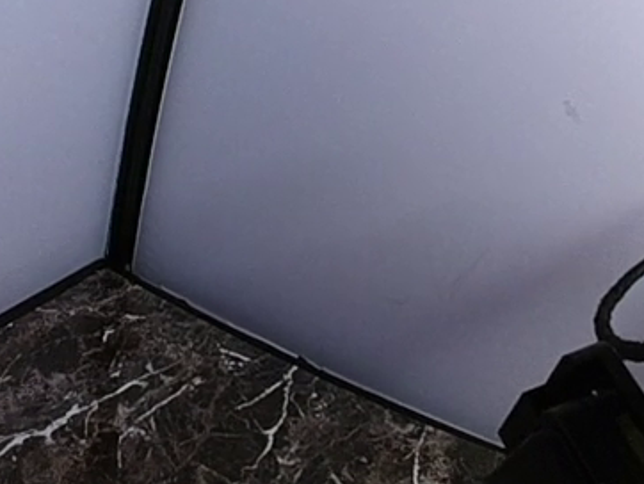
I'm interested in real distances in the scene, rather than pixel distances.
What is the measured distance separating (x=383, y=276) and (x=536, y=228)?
0.641 ft

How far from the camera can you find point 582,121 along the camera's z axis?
600 millimetres

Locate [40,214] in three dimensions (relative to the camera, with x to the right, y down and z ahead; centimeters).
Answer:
(-34.2, -2.8, 68.9)

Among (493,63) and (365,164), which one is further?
(365,164)

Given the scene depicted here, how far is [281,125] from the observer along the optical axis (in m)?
0.732

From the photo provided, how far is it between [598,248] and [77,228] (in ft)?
2.136

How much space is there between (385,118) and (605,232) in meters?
0.281

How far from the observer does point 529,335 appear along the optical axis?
2.294ft

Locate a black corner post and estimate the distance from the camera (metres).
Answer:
[162,27], 0.733 metres

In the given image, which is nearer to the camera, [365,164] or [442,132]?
[442,132]

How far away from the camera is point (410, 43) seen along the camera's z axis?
0.643m

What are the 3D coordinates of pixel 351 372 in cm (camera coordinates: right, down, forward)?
(3.8, 17.6, 81.0)

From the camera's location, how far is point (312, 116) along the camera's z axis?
0.714 metres

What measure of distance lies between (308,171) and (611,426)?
0.626 meters

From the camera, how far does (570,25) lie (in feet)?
1.876

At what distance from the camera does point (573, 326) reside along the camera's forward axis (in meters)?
0.674

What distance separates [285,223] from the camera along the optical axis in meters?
0.773

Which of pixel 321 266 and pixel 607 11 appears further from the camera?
pixel 321 266
